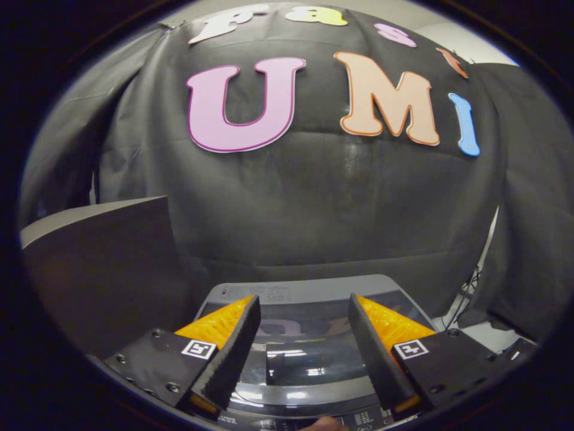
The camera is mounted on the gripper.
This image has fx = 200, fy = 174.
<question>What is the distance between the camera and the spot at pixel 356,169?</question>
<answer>~16.7 in</answer>
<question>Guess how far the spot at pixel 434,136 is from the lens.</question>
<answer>~15.1 in</answer>
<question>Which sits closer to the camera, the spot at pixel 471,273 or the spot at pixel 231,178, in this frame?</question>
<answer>The spot at pixel 231,178</answer>
